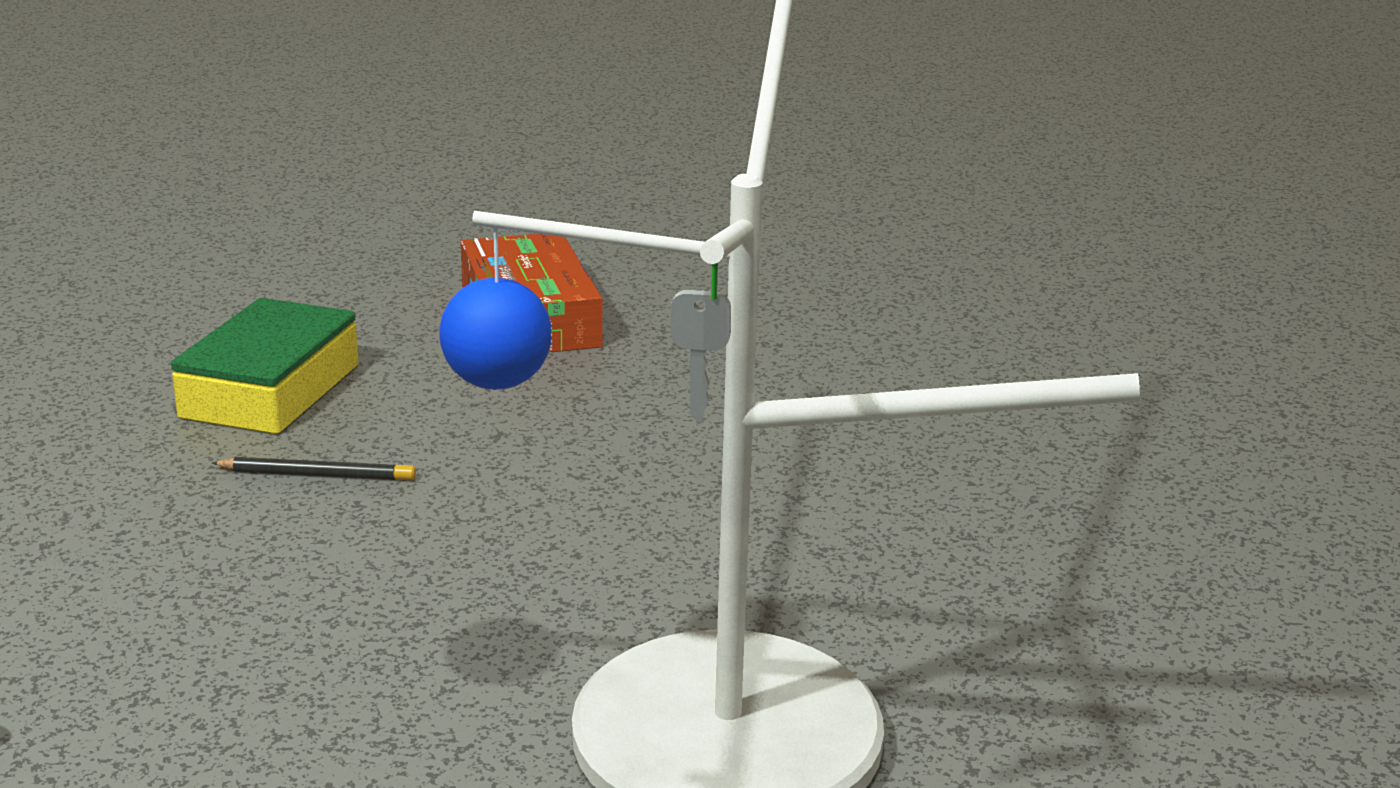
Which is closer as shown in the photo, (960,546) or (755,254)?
(755,254)

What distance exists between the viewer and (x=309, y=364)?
0.995 metres

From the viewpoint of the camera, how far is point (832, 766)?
0.696 meters

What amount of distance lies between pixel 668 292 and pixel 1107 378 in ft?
1.860

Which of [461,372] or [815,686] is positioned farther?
[815,686]

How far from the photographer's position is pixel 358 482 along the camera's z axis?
0.927 m

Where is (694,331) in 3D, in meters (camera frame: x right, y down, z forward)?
(-0.002, -0.020, 0.560)

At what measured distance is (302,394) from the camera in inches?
39.07

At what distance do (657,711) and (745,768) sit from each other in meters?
0.051

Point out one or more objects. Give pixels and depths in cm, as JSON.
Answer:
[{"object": "pen", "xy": [319, 468], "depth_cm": 92.8}, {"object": "ball", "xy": [495, 333], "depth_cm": 64.6}]

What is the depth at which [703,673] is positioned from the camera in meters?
0.752

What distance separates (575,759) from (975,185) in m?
0.790

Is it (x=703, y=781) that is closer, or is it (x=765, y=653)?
(x=703, y=781)

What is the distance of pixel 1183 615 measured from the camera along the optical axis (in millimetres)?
827

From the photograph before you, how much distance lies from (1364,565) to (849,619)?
0.269 meters

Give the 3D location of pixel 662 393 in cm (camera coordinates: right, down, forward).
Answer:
(-2.2, 0.0, 103.3)

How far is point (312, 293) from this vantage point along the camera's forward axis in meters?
1.160

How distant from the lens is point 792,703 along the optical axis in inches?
28.88
